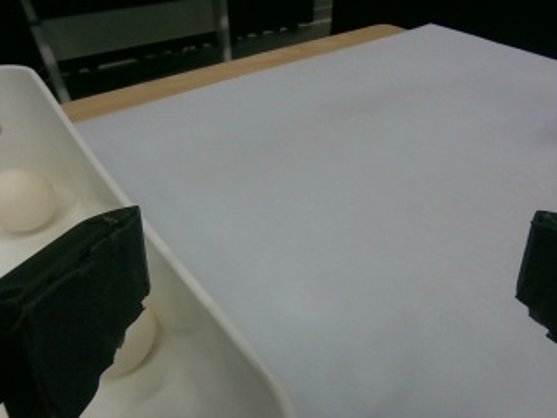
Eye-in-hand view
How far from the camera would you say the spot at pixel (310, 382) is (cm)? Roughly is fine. 18 centimetres
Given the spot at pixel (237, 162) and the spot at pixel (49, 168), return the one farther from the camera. the spot at pixel (237, 162)
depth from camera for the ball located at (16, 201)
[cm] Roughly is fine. 24 centimetres
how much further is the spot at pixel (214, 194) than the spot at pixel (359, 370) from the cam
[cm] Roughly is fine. 10 centimetres
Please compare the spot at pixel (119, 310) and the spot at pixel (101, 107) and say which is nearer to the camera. the spot at pixel (119, 310)
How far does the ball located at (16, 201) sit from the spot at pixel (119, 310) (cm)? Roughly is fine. 21 centimetres
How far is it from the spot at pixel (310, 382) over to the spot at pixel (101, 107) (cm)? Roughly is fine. 39 centimetres
